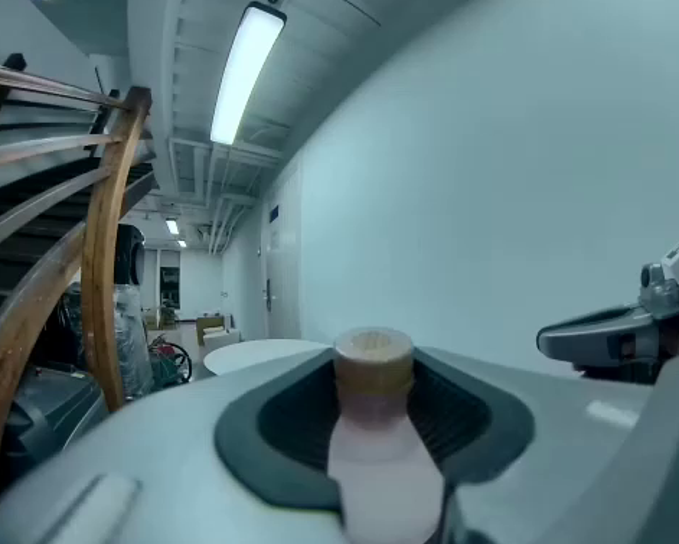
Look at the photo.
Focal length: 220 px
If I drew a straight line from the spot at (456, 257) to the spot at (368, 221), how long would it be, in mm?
~430 mm
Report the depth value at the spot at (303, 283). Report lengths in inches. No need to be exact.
~57 in
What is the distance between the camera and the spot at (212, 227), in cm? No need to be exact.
~362 cm
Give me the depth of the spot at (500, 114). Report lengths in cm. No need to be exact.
~41 cm
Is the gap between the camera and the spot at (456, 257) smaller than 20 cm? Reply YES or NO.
NO
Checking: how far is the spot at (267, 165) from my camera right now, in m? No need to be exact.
~1.96 m
